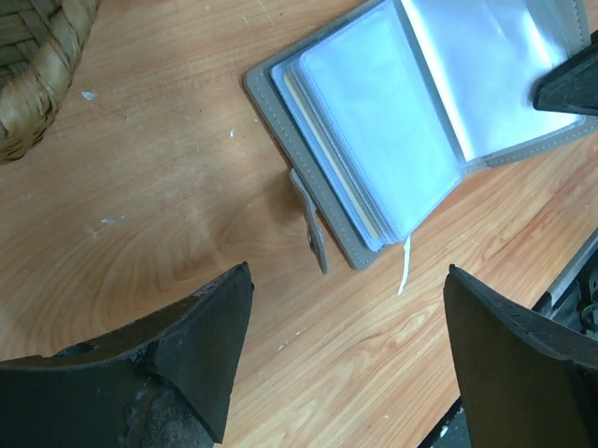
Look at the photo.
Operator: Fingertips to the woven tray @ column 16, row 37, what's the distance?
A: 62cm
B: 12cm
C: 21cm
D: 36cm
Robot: B
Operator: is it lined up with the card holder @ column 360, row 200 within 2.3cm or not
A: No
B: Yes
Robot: B
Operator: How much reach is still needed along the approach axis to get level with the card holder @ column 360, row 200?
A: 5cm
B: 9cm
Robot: A
